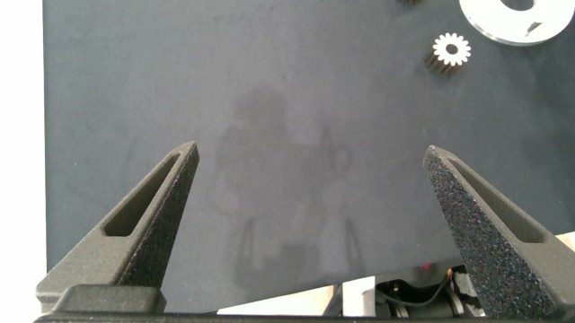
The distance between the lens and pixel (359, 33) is 36.8 centimeters.
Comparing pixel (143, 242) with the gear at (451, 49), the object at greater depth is the gear at (451, 49).
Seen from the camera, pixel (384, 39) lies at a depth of 36.6 centimeters.
